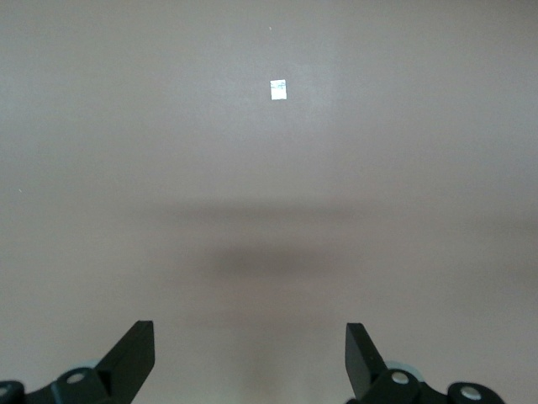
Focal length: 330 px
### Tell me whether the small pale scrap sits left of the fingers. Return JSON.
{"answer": false}

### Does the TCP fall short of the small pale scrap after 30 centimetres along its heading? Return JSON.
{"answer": true}

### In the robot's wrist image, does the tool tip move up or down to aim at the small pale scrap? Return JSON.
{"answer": "up"}

